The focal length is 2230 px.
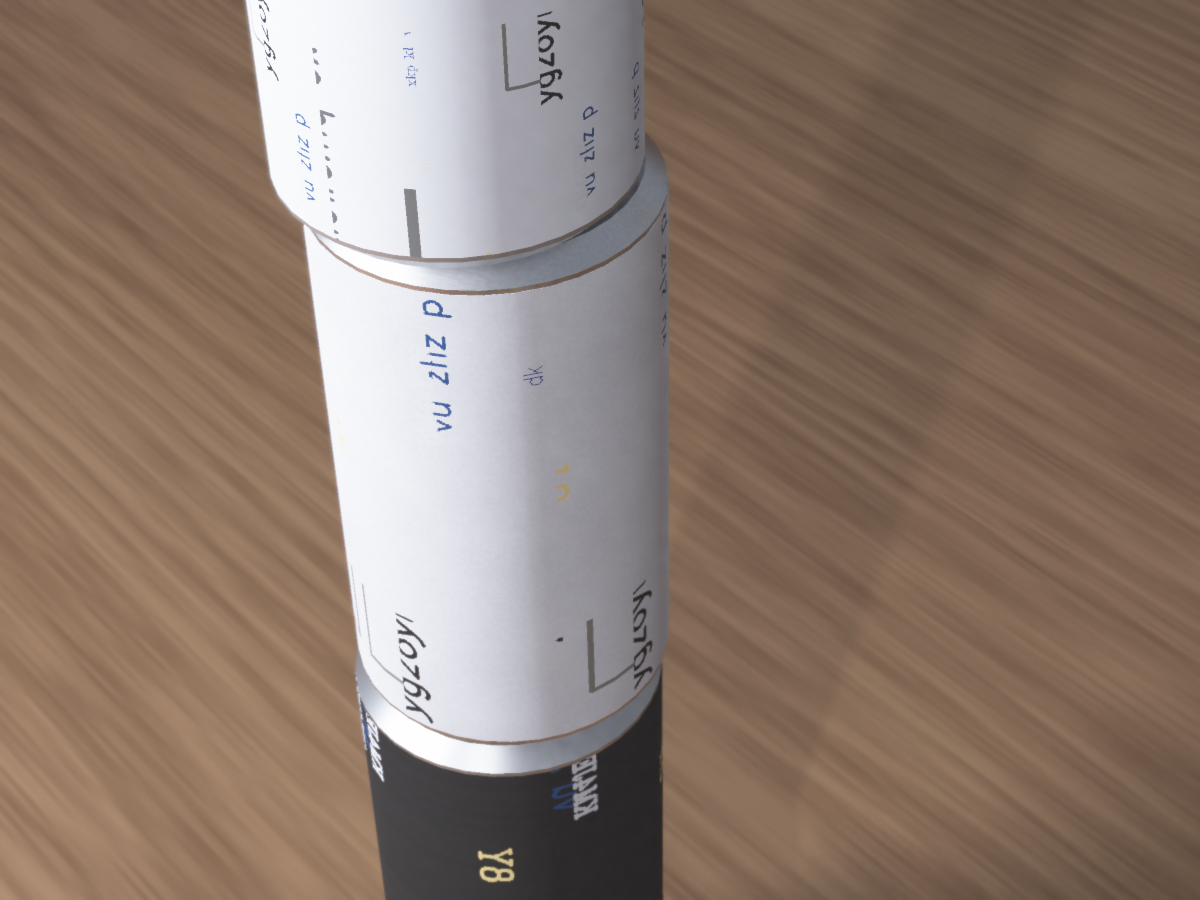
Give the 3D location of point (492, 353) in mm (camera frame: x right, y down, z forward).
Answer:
(-19, -17, 386)

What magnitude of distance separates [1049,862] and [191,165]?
49.8cm

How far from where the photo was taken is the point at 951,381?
0.847 meters

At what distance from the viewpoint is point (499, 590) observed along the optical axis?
423 mm

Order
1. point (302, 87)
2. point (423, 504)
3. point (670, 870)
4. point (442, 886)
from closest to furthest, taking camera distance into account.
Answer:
1. point (302, 87)
2. point (423, 504)
3. point (442, 886)
4. point (670, 870)

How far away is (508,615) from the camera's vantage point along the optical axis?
427 mm

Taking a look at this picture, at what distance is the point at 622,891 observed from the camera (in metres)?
0.497

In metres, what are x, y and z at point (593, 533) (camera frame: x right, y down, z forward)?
(-0.001, 0.016, 0.421)

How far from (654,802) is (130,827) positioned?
253 millimetres

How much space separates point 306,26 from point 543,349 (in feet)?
0.236

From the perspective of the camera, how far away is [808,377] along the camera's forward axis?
2.790 ft

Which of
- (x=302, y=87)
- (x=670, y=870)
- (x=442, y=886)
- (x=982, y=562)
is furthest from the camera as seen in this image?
(x=982, y=562)

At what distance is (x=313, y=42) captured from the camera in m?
0.349

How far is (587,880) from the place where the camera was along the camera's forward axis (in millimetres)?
485

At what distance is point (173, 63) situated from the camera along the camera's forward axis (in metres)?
1.035

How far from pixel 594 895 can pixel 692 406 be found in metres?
0.369

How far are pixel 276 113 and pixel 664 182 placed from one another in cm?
7.2

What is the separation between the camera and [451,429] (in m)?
0.398

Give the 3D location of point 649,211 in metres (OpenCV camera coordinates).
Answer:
(0.009, -0.042, 0.392)

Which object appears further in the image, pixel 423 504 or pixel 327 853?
pixel 327 853

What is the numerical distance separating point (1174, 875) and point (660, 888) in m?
0.216

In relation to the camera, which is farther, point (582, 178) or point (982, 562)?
point (982, 562)

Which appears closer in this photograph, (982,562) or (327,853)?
(327,853)
